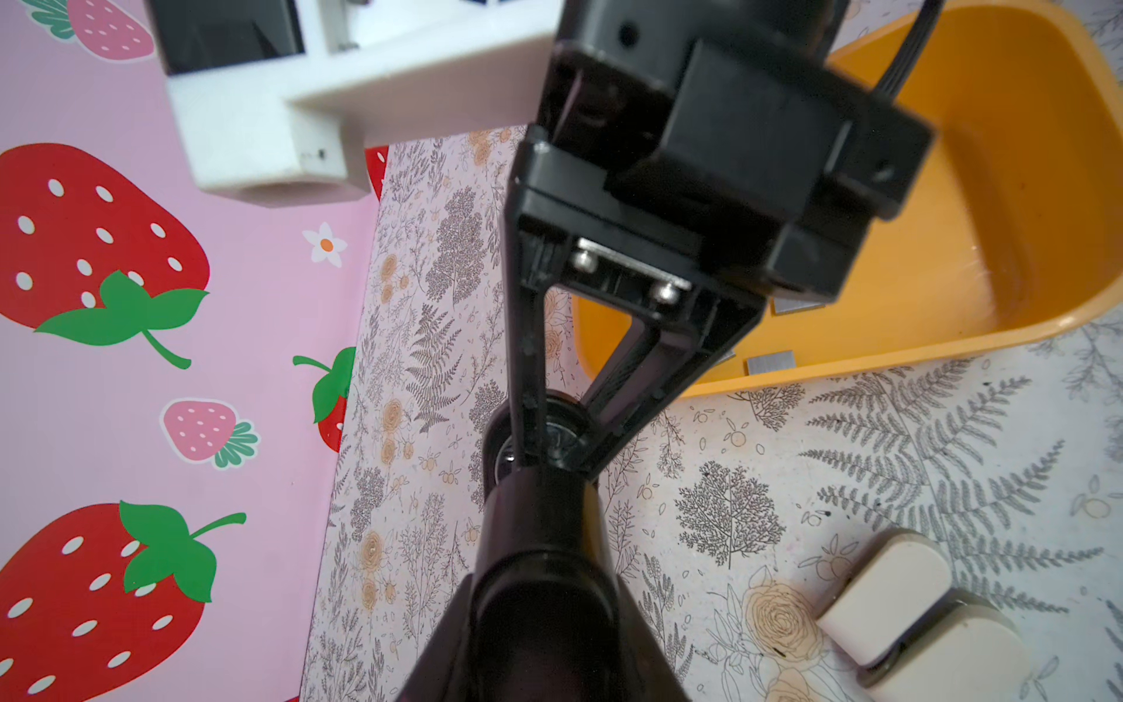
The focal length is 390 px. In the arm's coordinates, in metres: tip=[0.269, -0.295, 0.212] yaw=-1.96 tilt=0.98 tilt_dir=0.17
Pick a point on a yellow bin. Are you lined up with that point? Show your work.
Yellow bin: pixel (996, 261)
Going straight down, the gripper lands at: (740, 537)
Gap right in the image ≈ 0.142 m
Gap up in the image ≈ 0.130 m
Image right, in the arm's axes = (cos(yaw), sin(yaw)) = (cos(-1.96), sin(-1.96)) = (-0.379, -0.925)
Image up, in the arm's axes = (-sin(yaw), cos(yaw)) = (0.925, -0.379)
Move = gap right × image right + gap up × image up = 0.142 × (-0.379, -0.925) + 0.130 × (0.925, -0.379) = (0.066, -0.181) m
Goal = tip + move = (0.269, -0.295) + (0.066, -0.181) = (0.335, -0.476) m
Length of the move = √(0.066² + (-0.181)²) = 0.193 m
Lined up (within 0.02 m)? 0.193 ≥ 0.02, so no
